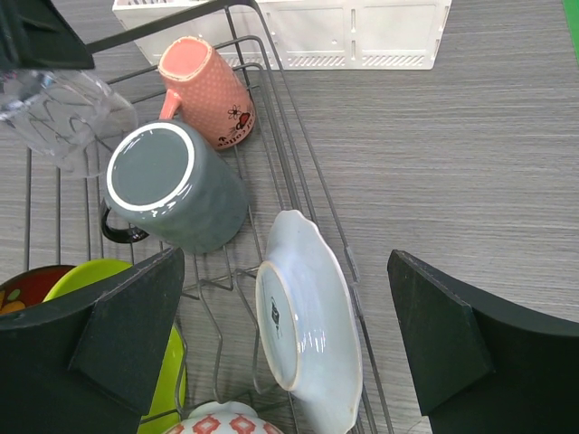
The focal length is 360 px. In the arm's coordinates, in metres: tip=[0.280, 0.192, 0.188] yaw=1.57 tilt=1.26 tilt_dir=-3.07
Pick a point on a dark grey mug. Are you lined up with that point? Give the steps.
Dark grey mug: pixel (172, 187)
Where the gripper would land if lowered straight down: (304, 283)
Offset right in the picture ≈ -0.093 m
Offset up in the picture ≈ 0.069 m
Picture right, in the arm's axes = (cos(yaw), sin(yaw)) = (cos(1.57), sin(1.57)) = (0.001, 1.000)
Picture up, in the arm's axes = (-sin(yaw), cos(yaw)) = (-1.000, 0.001)
Move = offset right × picture right + offset up × picture up = -0.093 × (0.001, 1.000) + 0.069 × (-1.000, 0.001) = (-0.069, -0.093) m
Target = tip + move = (0.280, 0.192) + (-0.069, -0.093) = (0.211, 0.099) m
Distance to move = √((-0.069)² + (-0.093)²) = 0.116 m
Lined up (within 0.02 m)? 0.116 ≥ 0.02, so no
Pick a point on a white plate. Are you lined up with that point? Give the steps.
White plate: pixel (306, 320)
Where the gripper would land if lowered straight down: (304, 283)
Offset right in the picture ≈ 0.000 m
Offset up in the picture ≈ -0.020 m
Picture right, in the arm's axes = (cos(yaw), sin(yaw)) = (cos(1.57), sin(1.57)) = (0.001, 1.000)
Picture up, in the arm's axes = (-sin(yaw), cos(yaw)) = (-1.000, 0.001)
Move = offset right × picture right + offset up × picture up = 0.000 × (0.001, 1.000) + (-0.020) × (-1.000, 0.001) = (0.020, 0.000) m
Target = tip + move = (0.280, 0.192) + (0.020, 0.000) = (0.300, 0.192) m
Distance to move = √(0.020² + 0.000²) = 0.02000 m
Lined up (within 0.02 m)? 0.02000 ≥ 0.02, so no
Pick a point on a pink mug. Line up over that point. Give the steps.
Pink mug: pixel (205, 90)
Where the gripper would land if lowered straight down: (304, 283)
Offset right in the picture ≈ -0.082 m
Offset up in the picture ≈ 0.160 m
Picture right, in the arm's axes = (cos(yaw), sin(yaw)) = (cos(1.57), sin(1.57)) = (0.001, 1.000)
Picture up, in the arm's axes = (-sin(yaw), cos(yaw)) = (-1.000, 0.001)
Move = offset right × picture right + offset up × picture up = -0.082 × (0.001, 1.000) + 0.160 × (-1.000, 0.001) = (-0.160, -0.082) m
Target = tip + move = (0.280, 0.192) + (-0.160, -0.082) = (0.120, 0.110) m
Distance to move = √((-0.160)² + (-0.082)²) = 0.180 m
Lined up before moving (within 0.02 m)? 0.180 ≥ 0.02, so no
